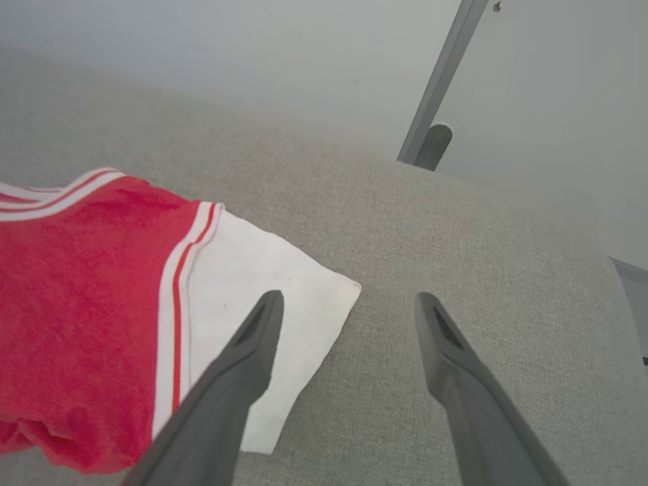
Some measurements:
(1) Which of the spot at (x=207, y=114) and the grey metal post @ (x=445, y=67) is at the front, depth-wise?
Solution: the spot at (x=207, y=114)
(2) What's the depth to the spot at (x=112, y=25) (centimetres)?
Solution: around 51.3 centimetres
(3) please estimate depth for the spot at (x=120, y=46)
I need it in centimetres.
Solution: around 53.9 centimetres
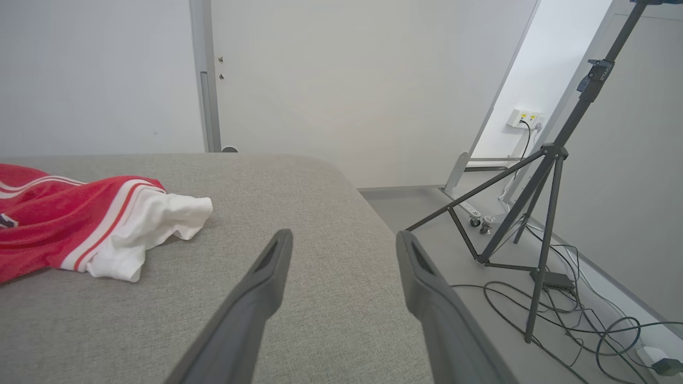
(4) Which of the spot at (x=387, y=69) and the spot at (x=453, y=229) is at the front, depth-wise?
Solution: the spot at (x=387, y=69)
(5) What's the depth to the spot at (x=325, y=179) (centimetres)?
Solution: around 46.2 centimetres
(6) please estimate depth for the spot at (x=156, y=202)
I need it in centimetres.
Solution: around 23.6 centimetres
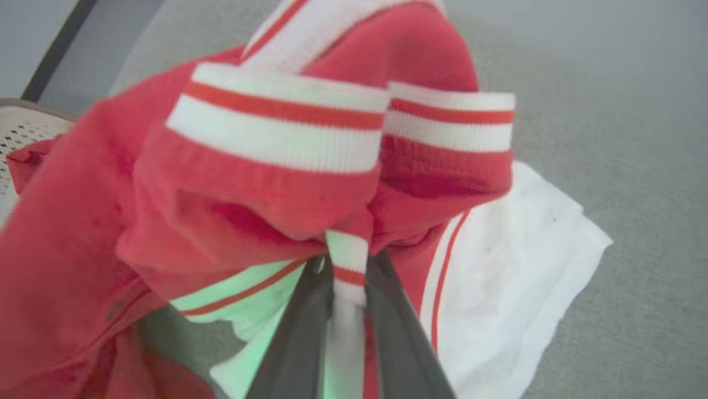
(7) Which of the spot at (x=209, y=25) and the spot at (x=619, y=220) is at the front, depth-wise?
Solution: the spot at (x=619, y=220)
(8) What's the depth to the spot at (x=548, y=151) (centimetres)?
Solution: around 18.5 centimetres
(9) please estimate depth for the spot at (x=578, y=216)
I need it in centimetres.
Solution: around 17.2 centimetres
